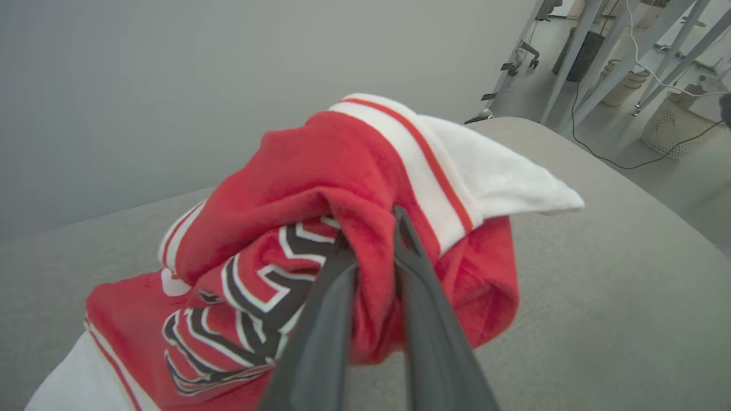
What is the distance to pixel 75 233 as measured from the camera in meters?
0.261

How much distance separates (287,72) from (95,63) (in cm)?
26.1

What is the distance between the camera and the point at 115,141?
429mm

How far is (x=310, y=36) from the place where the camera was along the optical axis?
1.491 feet

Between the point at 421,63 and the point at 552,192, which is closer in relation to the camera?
the point at 552,192

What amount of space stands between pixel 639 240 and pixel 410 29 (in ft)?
1.711

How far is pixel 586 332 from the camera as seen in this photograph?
275 mm

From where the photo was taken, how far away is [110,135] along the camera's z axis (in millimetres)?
420

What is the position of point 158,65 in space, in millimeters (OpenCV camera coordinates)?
(-296, -189, 387)

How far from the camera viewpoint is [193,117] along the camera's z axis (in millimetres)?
459

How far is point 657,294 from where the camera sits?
336 millimetres

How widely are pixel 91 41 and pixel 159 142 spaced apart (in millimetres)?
166

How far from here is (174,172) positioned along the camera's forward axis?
1.670 ft

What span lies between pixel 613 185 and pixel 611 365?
1.212 ft

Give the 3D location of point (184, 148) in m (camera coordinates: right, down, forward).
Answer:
(-0.321, -0.087, 0.489)

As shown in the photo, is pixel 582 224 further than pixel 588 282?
Yes

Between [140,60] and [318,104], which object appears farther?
[318,104]
